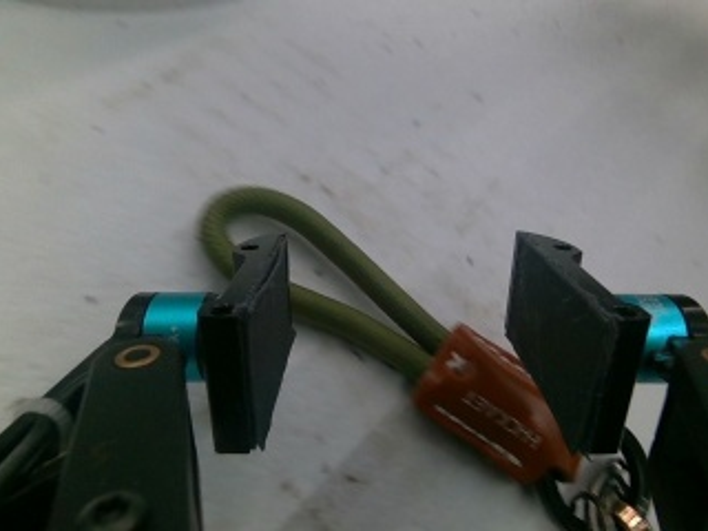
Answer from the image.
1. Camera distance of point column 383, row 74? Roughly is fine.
17 cm
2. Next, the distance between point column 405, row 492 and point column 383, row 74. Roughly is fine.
14 cm
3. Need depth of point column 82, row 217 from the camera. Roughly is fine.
12 cm
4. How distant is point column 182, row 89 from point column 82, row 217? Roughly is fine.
5 cm
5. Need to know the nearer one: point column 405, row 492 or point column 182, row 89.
point column 405, row 492
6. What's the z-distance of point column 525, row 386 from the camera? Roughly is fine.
10 cm
